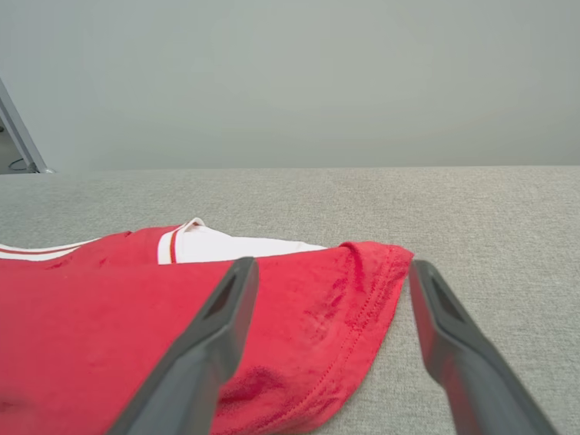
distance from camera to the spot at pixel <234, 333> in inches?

3.3 in.

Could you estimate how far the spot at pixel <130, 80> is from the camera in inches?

26.9 in.

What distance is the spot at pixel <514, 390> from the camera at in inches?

2.5 in.

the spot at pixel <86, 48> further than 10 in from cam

Yes.

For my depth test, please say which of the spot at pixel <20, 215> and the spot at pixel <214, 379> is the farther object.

The spot at pixel <20, 215>.

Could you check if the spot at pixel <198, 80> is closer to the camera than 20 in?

No.

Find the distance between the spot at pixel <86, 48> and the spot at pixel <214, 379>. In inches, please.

29.7 in.

